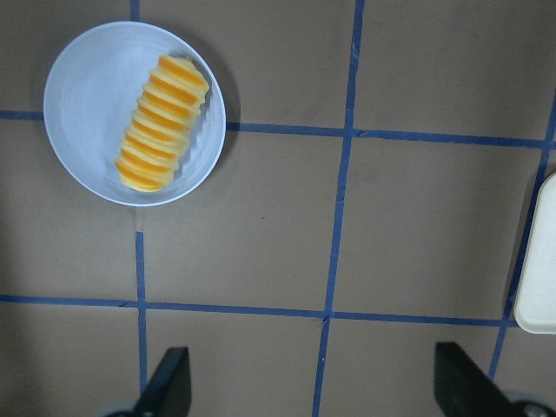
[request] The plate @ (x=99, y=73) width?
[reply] 19.8 cm.
